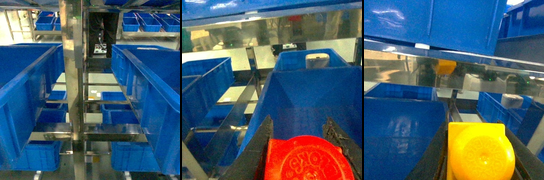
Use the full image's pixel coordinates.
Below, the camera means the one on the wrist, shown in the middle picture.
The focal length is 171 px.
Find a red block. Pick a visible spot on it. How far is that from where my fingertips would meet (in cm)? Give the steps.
Where the fingertips would meet: at (296, 121), depth ≈ 10.1 cm
Red block: at (307, 162), depth ≈ 6.5 cm
Forward = object depth - fingertip depth = 6.5 - 10.1 = -3.6 cm
Right of the fingertips ≈ 0.1 cm
Down from the fingertips ≈ 0.7 cm
Distance = √(forward² + right² + down²) = √((-3.6)² + 0.1² + 0.7²) = 3.7 cm
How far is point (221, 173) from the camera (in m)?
0.485
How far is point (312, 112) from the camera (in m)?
0.690
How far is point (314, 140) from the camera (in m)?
0.074
